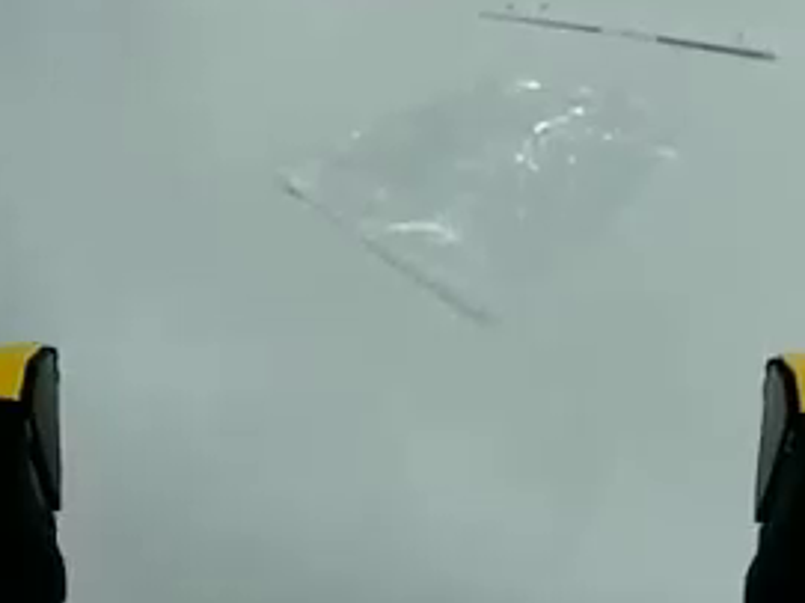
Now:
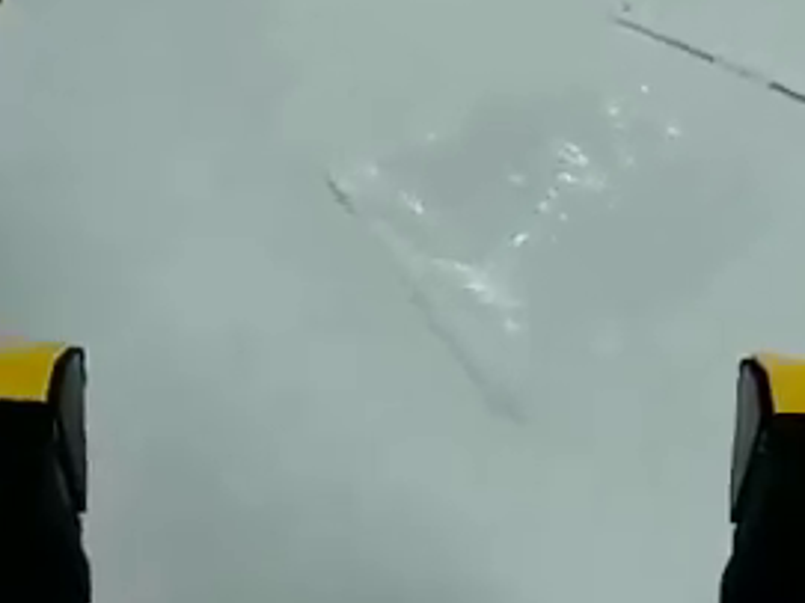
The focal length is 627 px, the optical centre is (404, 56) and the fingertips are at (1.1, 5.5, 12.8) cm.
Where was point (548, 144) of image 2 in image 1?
[476, 121]
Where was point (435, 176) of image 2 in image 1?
[379, 163]
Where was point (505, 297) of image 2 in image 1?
[468, 241]
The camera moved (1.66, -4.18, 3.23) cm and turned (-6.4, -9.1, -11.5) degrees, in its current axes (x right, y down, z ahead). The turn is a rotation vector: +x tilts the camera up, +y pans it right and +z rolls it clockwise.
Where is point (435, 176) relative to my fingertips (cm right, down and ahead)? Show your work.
Same point in image 1: (379, 163)
Lens distortion: small
Without the rotation = (379, 163) rotated by (6.4, 9.1, 11.5) degrees = (464, 95)
Shift in y = 95 − 176 = -81 px
Pixels from centre = 95 − 56 = 39 px
Depth = (focal length × move down − pixels from centre × move ahead) ÷ shift = (627 × (-4.18) − 39 × 3.23) ÷ (-81) = (-2620.86 − 125.97) ÷ (-81) = -2746.83 ÷ (-81) = 33.9 cm
Right of the camera = (x − centre x) × depth ÷ focal length = (435 − 404) × 33.9 ÷ 627 = 1.7 cm
Down from the camera = (y − centre y) × depth ÷ focal length = (176 − 56) × 33.9 ÷ 627 = 6.5 cm
Offset = (right, down, depth) − fingertips = (1.7, 6.5, 33.9) − (1.1, 5.5, 12.8) = (0.6, 1.0, 21.1) cm
Would the fingertips close on that exact spot? no
